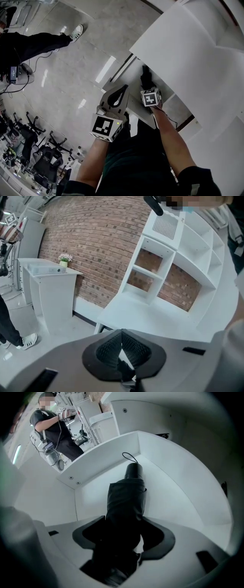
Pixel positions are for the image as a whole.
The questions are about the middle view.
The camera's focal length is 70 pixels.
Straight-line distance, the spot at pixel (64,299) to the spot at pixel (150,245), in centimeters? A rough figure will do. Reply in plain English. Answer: distance from the spot at pixel (64,299) to the spot at pixel (150,245) is roughly 98 cm
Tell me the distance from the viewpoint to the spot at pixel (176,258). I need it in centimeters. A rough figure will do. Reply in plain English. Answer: The range from the camera to the spot at pixel (176,258) is 47 cm.
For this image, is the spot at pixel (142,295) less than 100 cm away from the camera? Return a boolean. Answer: True
